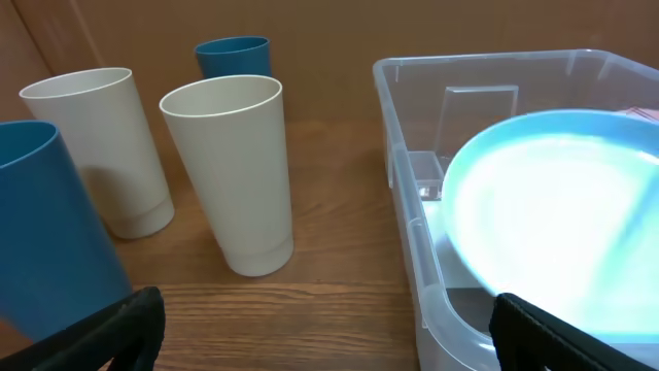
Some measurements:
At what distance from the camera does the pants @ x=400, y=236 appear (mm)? This photo doesn't show any pants.
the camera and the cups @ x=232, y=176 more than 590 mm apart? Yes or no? No.
